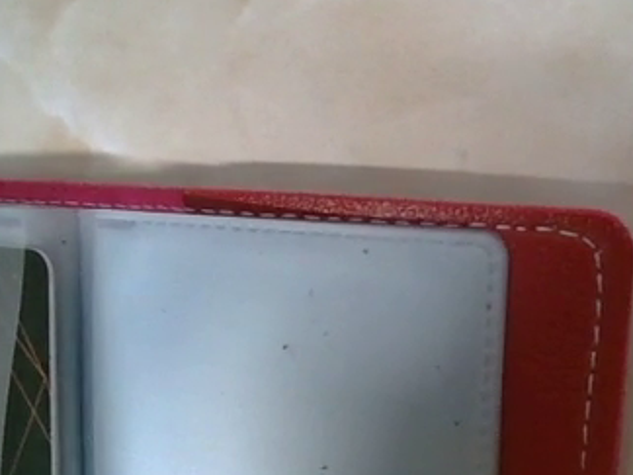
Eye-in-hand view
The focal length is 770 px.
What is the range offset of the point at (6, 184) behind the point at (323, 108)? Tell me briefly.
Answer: It's 2.4 centimetres farther away.
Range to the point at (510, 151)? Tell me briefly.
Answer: Estimated at 9.2 centimetres.
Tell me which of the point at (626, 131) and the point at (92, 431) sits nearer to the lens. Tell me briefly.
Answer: The point at (626, 131) is nearer the lens.
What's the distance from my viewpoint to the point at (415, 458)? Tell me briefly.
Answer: It's 9.2 centimetres away.
